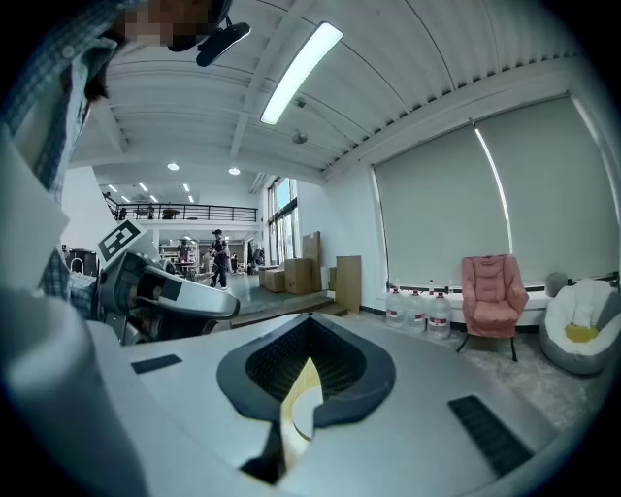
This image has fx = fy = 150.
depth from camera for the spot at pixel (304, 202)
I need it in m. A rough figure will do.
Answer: Looks like 3.71 metres.
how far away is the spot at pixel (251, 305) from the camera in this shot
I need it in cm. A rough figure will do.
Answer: About 220 centimetres.
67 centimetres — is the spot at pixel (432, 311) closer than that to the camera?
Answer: no
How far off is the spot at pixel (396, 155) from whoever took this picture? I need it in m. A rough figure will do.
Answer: Close to 1.84 metres.
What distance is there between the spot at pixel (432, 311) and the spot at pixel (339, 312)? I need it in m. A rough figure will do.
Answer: Approximately 1.33 metres.
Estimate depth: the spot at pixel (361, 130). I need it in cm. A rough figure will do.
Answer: Approximately 178 centimetres.
